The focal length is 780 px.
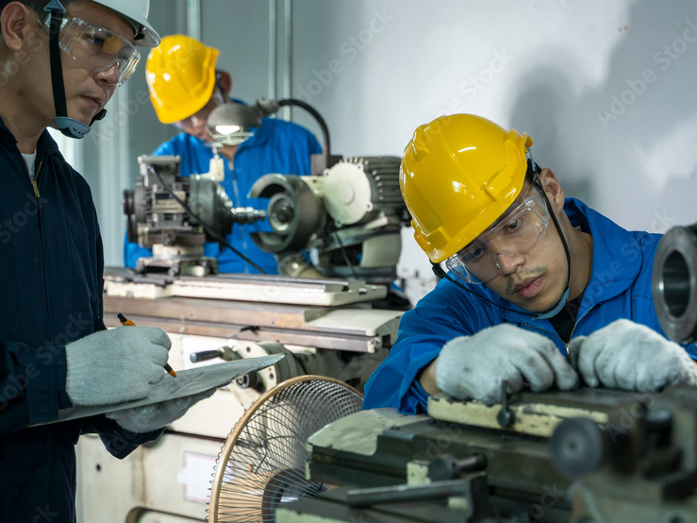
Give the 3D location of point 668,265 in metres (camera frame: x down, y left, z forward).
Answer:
(0.00, -0.35, 0.84)

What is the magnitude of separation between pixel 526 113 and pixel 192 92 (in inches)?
55.8

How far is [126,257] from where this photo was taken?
3579 mm

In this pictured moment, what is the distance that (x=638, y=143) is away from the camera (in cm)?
262

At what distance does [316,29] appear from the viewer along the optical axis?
13.9 ft

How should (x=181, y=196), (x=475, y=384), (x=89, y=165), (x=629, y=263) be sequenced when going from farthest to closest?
1. (x=89, y=165)
2. (x=181, y=196)
3. (x=629, y=263)
4. (x=475, y=384)

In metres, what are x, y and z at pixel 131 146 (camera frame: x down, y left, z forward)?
(-0.75, 1.41, 5.14)

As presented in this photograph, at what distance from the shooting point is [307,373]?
2.10 metres

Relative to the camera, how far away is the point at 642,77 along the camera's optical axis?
2573 millimetres

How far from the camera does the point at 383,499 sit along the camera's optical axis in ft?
2.64

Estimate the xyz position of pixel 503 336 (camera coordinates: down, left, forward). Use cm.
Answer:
(10, -20, 99)

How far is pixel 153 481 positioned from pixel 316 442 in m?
1.42

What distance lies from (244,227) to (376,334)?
1.45m

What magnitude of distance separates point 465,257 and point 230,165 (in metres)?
2.37

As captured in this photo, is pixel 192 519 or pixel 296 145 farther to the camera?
pixel 296 145

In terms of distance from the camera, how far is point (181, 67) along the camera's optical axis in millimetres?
3351

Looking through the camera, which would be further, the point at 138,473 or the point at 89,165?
the point at 89,165

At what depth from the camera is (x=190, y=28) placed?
5131mm

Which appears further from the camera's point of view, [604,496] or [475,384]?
[475,384]

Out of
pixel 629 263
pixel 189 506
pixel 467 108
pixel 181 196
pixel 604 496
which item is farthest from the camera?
pixel 467 108

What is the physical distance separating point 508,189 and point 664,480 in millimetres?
869

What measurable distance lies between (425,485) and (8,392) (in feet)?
2.42

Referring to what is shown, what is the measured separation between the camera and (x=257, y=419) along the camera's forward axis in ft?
4.58
